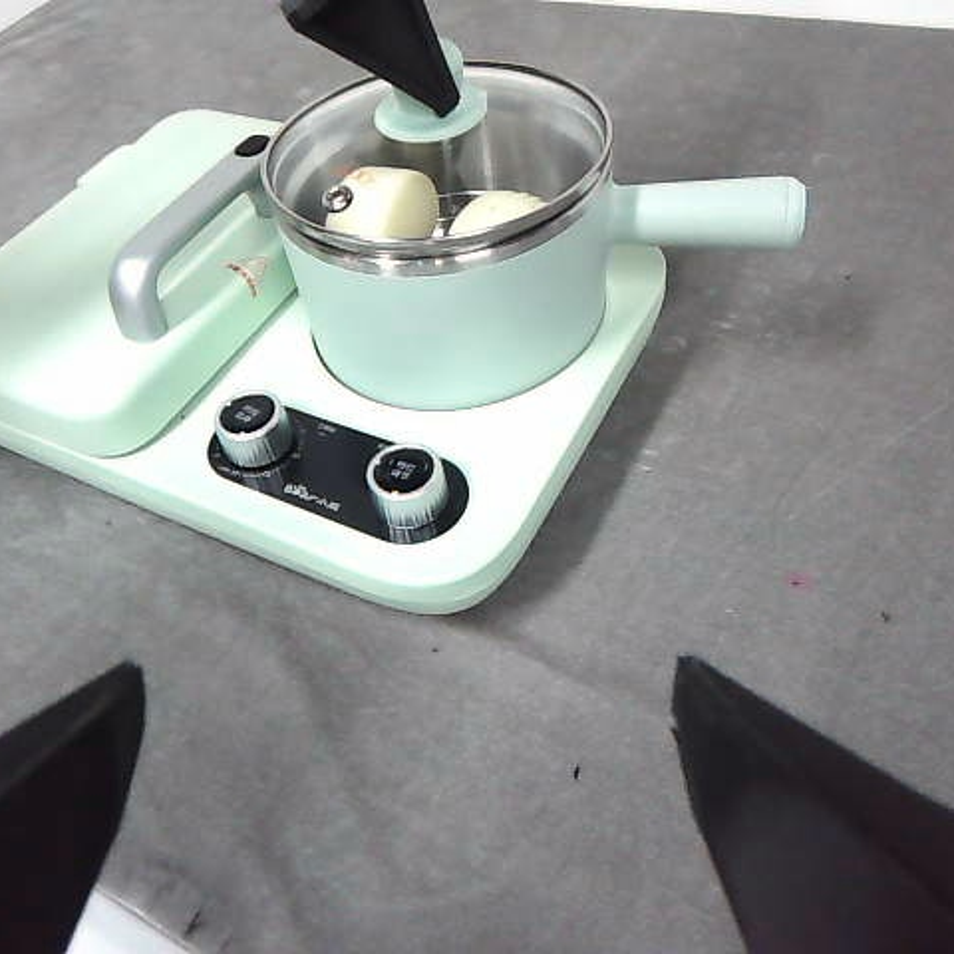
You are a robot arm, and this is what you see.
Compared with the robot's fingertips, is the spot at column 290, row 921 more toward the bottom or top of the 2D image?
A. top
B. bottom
B. bottom
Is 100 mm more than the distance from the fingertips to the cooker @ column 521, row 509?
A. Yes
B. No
B. No
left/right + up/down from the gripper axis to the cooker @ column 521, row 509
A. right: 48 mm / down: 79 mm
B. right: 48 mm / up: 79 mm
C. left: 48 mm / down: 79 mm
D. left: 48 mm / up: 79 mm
A. right: 48 mm / down: 79 mm
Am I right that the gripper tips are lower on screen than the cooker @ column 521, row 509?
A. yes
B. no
A. yes
